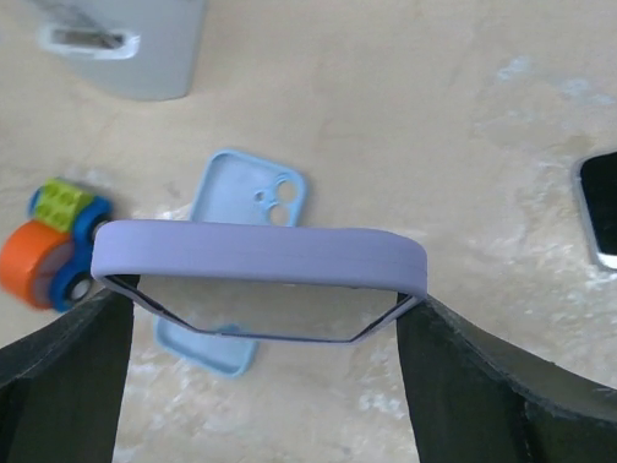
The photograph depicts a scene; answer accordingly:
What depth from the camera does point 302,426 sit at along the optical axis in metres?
0.363

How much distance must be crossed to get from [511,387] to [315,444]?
30.5 cm

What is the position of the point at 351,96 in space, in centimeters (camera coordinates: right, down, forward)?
(2.9, -9.2, 36.6)

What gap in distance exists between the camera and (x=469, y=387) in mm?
96

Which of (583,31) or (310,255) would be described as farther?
(583,31)

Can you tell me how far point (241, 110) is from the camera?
38.3 centimetres

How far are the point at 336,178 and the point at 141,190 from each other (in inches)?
5.89

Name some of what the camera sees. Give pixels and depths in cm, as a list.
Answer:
- lavender case [256,255]: 9.8 cm
- grey metronome [110,5]: 30.6 cm

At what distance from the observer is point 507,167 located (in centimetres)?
34.2

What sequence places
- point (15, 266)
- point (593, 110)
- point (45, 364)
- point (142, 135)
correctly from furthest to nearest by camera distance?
point (142, 135)
point (15, 266)
point (593, 110)
point (45, 364)

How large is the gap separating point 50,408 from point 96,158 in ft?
1.169

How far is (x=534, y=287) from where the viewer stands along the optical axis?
1.102 ft

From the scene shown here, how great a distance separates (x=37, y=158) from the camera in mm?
420

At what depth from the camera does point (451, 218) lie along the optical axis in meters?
0.348

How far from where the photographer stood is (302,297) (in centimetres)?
11.1

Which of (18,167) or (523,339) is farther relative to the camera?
(18,167)

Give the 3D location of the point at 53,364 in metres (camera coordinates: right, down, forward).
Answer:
(-0.044, 0.023, 0.087)

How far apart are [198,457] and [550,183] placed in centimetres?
30.2
